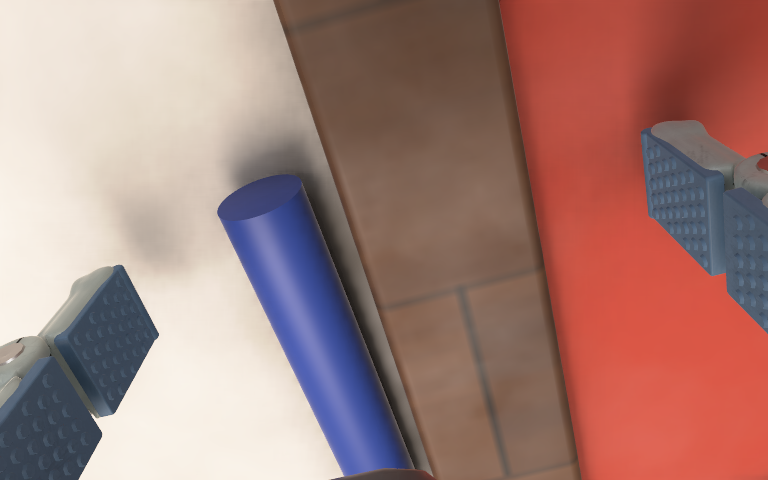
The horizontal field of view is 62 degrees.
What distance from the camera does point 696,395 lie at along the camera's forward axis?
21.8 cm

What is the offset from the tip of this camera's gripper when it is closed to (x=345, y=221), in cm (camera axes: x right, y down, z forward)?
(-1.1, -0.5, 2.0)

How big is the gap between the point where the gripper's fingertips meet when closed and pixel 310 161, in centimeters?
3.2

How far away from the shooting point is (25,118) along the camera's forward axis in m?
0.172

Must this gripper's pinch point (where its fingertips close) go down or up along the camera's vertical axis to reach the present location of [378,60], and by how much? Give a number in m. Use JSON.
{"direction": "up", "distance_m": 0.042}

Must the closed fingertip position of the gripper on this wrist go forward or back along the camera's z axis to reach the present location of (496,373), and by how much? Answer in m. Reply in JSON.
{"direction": "forward", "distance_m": 0.026}

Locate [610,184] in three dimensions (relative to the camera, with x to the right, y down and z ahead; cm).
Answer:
(6.3, -1.5, 17.8)

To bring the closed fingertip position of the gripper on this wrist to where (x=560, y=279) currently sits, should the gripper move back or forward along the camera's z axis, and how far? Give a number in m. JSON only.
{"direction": "forward", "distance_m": 0.020}

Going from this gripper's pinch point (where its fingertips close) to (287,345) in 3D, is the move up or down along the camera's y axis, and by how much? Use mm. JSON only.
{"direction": "down", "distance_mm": 31}

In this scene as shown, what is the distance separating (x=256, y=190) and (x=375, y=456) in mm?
96

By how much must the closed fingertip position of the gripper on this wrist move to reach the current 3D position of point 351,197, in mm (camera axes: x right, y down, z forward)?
(-8, -11, -5)

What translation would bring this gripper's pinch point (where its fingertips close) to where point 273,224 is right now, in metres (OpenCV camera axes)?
(-0.028, -0.004, -0.007)

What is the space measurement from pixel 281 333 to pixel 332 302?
0.69 inches

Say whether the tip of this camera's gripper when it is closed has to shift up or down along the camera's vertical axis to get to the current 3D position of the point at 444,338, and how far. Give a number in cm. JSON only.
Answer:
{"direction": "down", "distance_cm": 2.9}

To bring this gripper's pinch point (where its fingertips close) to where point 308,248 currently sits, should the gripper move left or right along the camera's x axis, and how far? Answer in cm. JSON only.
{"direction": "left", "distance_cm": 2.0}

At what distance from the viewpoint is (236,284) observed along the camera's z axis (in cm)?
20.1

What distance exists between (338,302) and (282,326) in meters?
0.017

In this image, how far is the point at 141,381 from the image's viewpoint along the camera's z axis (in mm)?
216

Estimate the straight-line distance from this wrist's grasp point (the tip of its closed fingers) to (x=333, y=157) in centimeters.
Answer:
2.6

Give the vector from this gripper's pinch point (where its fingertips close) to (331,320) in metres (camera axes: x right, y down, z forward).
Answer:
(-0.014, 0.023, 0.012)
